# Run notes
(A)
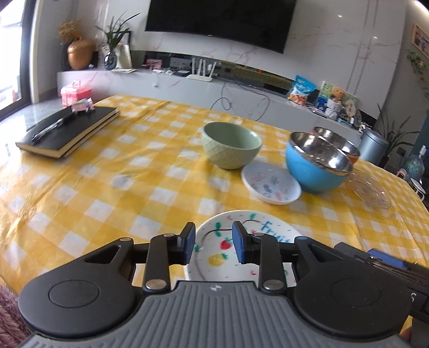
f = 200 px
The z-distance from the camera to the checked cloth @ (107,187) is 236 mm.
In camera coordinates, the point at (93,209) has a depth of 205 mm.
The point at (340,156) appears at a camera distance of 323 mm.
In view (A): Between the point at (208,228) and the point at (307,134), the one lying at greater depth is the point at (307,134).
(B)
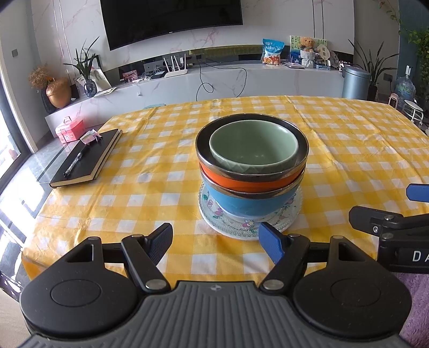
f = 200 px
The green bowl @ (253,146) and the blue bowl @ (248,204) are 79 mm apart.
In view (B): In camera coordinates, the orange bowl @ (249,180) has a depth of 181 mm.
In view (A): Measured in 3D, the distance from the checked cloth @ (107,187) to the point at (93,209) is 39 mm.
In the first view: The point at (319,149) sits 343 mm from the camera.
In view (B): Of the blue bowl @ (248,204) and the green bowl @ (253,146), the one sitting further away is the green bowl.
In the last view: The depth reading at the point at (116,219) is 292 mm.
